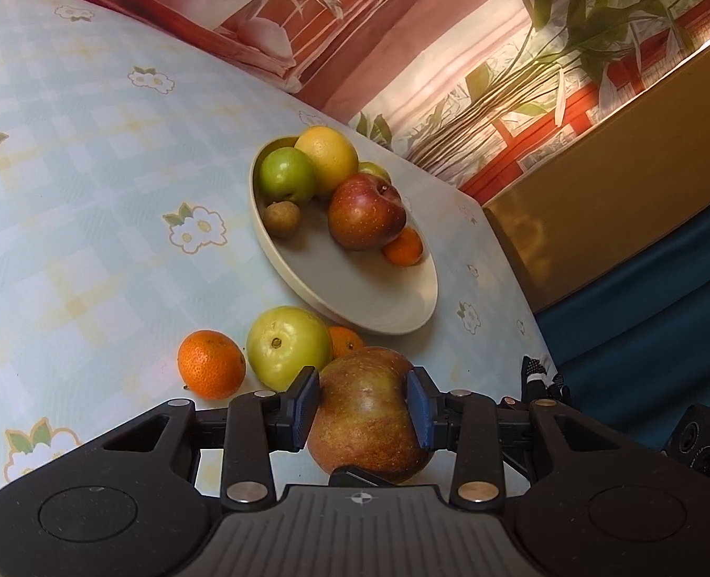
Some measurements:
Give me the depth of the beige plate located at 370,307. 312 mm, roughly.
Give me the depth of the flowered tablecloth located at 56,190. 176 mm, roughly.
Give me the depth of the red-brown apple located at 367,422. 142 mm, roughly.
Give me the depth of the red apple located at 367,212. 284 mm, roughly.
Give me the depth of the spot at 88,41. 238 mm, roughly.
Give me the depth of the green apple located at 289,345. 198 mm, roughly.
